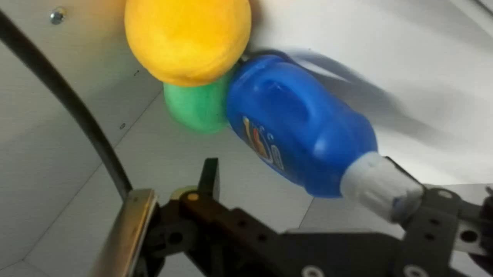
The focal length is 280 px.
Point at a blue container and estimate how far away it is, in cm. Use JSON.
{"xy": [304, 127], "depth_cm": 14.8}
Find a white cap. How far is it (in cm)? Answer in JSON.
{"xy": [381, 186], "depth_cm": 13.1}
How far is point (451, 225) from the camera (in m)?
0.090
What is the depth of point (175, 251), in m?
0.115
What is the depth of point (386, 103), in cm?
16.5
